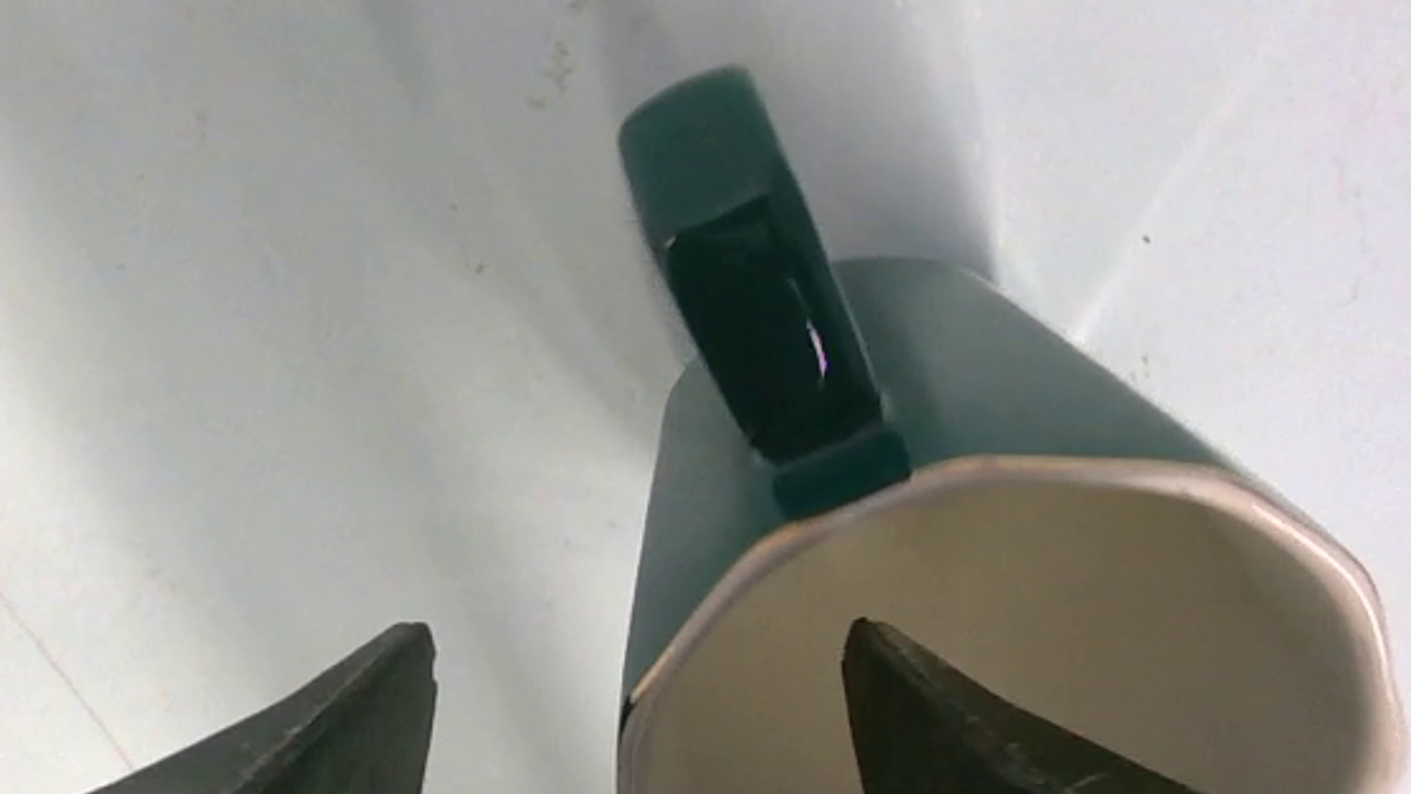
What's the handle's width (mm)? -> 15 mm
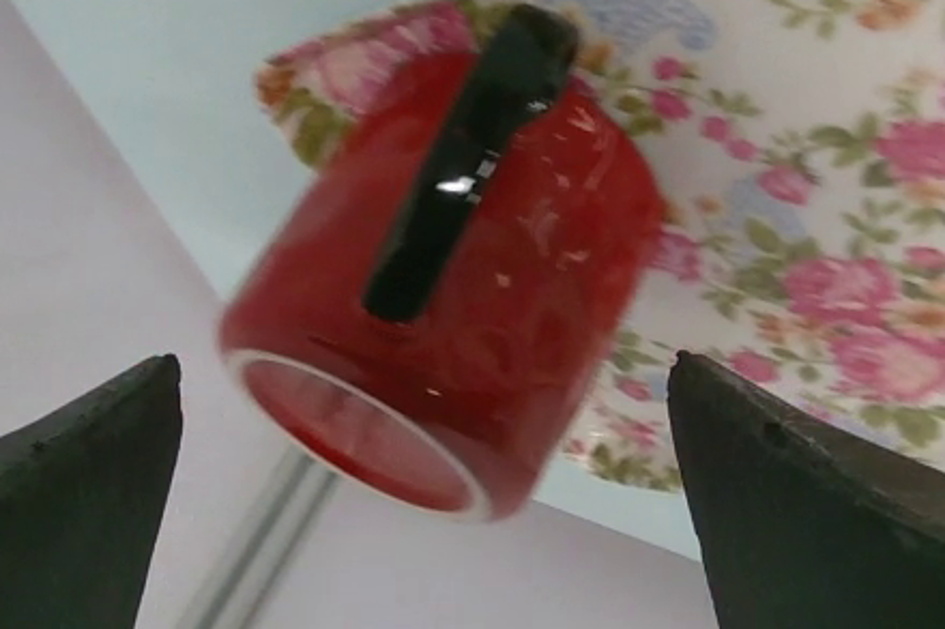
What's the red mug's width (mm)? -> 78 mm
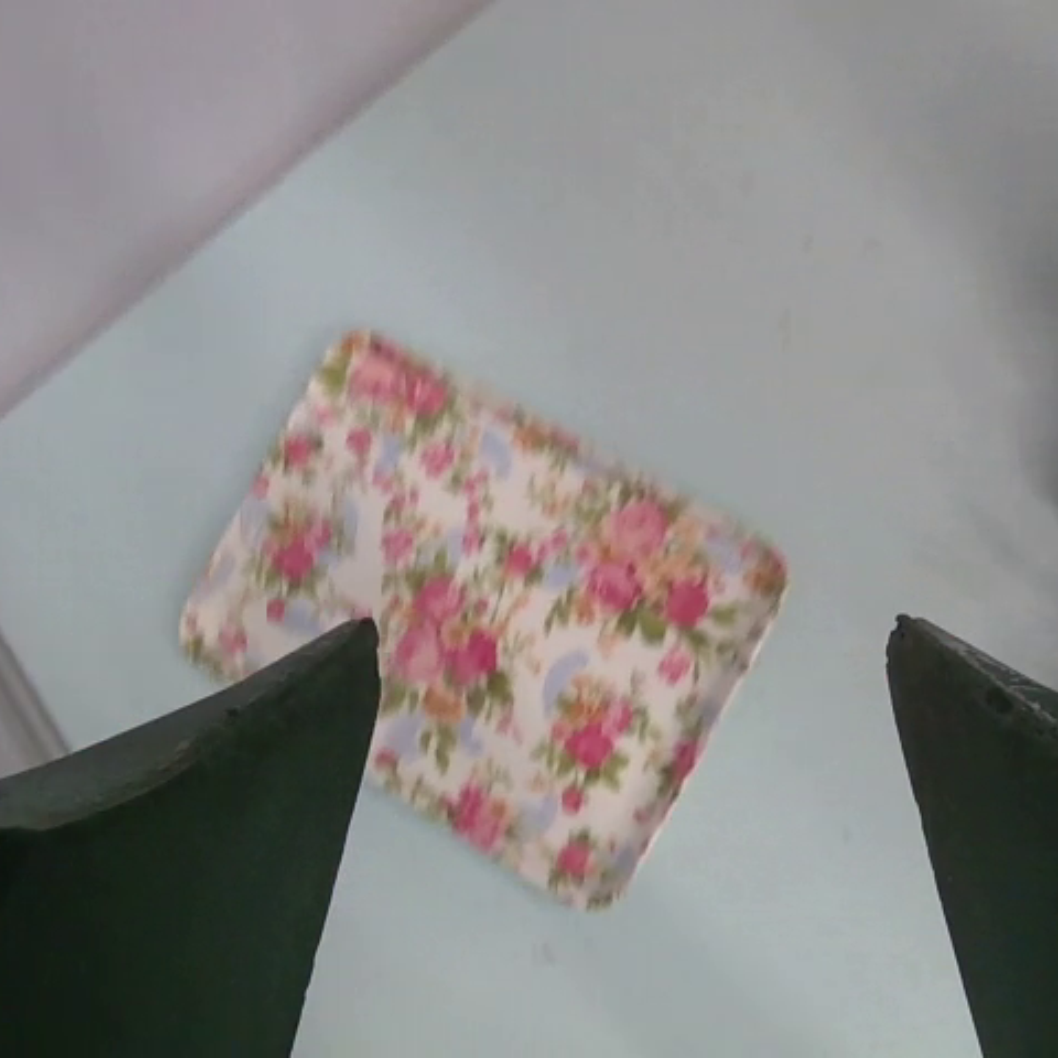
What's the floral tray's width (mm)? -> 297 mm
